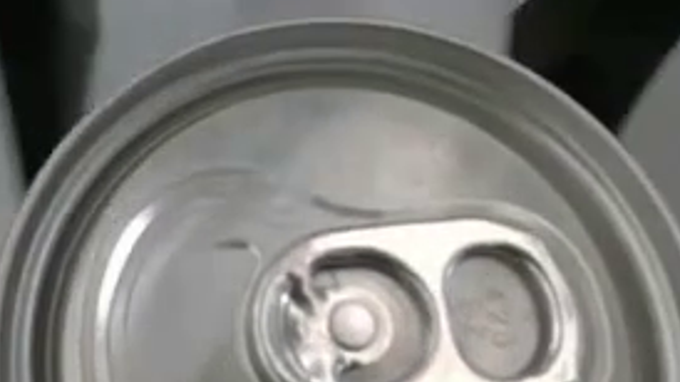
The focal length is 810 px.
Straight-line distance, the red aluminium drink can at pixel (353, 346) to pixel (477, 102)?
2.5 cm
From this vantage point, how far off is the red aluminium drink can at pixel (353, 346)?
6.3 cm
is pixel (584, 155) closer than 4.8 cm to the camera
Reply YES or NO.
NO
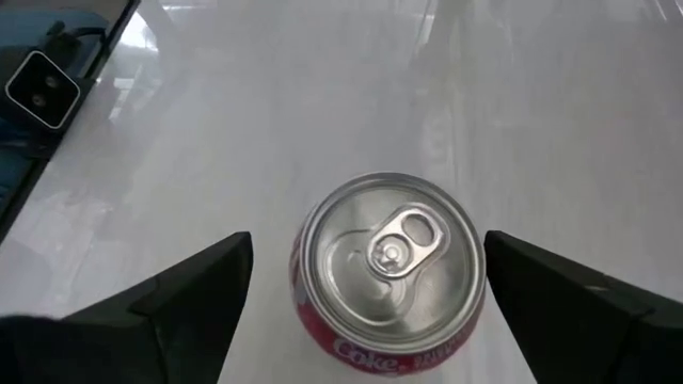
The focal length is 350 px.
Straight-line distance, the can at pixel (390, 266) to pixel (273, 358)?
14.4 cm
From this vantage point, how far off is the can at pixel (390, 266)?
9.9 cm
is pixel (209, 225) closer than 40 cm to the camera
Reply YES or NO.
YES
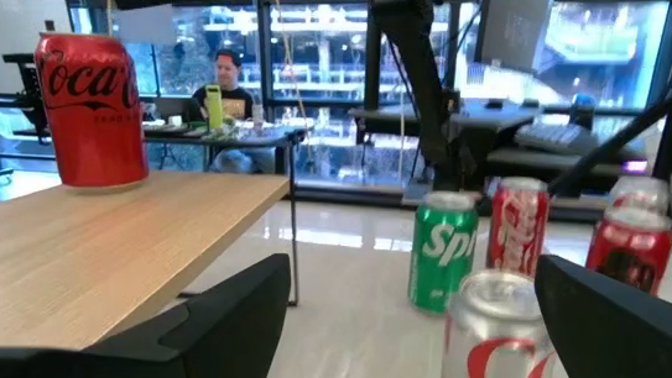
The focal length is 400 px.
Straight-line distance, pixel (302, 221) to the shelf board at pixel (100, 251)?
47.9 cm
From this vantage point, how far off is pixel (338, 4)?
331.0 cm
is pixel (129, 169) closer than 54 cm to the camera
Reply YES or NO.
YES
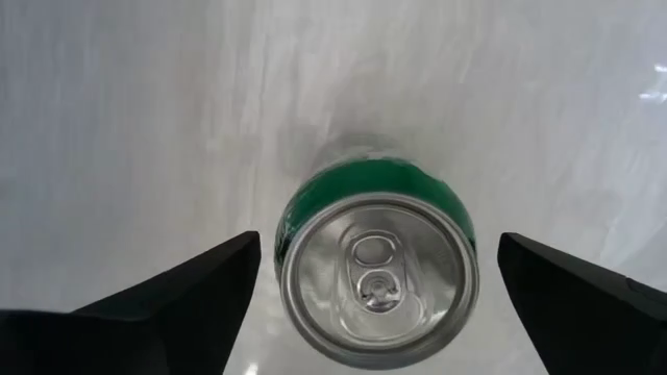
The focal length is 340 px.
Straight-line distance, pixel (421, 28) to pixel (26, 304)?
31.8 cm
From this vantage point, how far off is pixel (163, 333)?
6.0 cm
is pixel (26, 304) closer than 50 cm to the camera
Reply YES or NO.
YES
